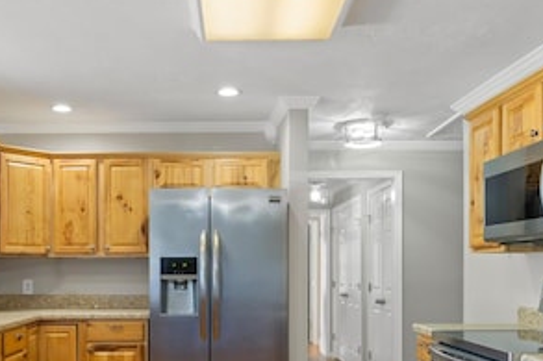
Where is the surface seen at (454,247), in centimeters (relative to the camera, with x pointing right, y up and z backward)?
(158, -61, -536)

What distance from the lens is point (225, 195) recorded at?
3824mm

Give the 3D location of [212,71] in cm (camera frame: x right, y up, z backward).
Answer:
(-36, 62, -344)

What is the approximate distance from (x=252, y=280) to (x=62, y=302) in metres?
1.69

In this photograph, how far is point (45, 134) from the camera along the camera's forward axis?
4.53 metres

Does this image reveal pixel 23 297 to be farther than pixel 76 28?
Yes

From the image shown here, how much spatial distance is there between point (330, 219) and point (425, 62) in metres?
4.93

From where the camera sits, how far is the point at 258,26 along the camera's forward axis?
2755mm

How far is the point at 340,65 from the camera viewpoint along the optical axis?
136 inches

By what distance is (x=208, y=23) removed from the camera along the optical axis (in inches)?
105

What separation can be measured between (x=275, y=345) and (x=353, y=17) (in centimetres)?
205

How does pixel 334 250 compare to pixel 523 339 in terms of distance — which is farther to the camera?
pixel 334 250

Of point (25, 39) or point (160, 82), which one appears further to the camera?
point (160, 82)

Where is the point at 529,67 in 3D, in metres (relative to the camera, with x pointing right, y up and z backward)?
(1.36, 0.58, -3.47)

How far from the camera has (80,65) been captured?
3265 mm

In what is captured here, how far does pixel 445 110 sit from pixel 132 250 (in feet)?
8.18

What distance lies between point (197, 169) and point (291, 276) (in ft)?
3.60

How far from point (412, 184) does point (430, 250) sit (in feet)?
2.00

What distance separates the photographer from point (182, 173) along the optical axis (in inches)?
172

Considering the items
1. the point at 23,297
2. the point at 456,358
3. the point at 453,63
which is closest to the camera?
the point at 456,358

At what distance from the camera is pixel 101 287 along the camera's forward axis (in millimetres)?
4436

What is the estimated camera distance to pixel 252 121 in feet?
15.2

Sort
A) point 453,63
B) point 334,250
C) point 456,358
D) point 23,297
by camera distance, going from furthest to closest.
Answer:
point 334,250, point 23,297, point 453,63, point 456,358
